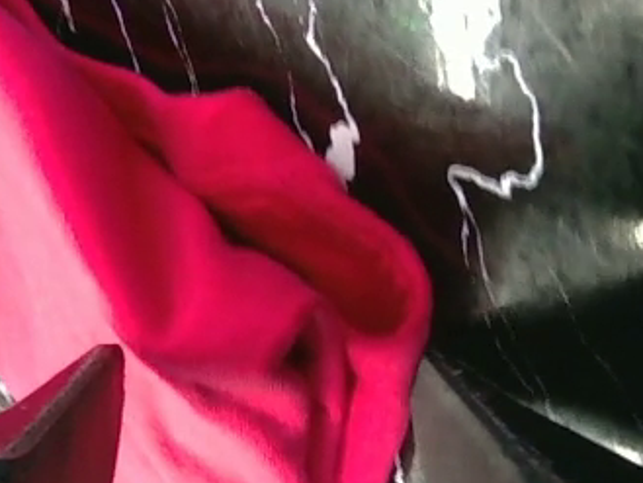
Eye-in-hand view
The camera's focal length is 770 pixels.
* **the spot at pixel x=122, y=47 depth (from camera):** 0.187 meters.
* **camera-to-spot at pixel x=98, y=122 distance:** 0.162 meters.
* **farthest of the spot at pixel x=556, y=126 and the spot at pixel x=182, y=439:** The spot at pixel x=182, y=439.
